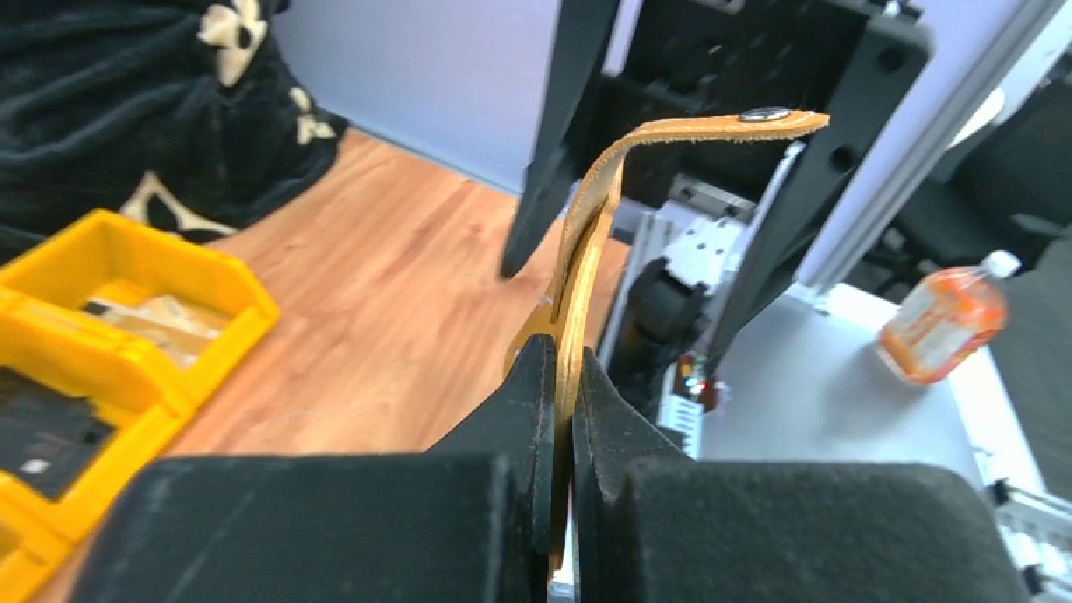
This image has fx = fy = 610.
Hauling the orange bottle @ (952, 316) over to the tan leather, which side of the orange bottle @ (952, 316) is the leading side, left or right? left
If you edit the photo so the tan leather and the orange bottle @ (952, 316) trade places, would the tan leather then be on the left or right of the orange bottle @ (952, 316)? right
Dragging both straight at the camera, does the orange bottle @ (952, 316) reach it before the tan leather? no
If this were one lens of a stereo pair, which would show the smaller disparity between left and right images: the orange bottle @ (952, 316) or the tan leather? the orange bottle
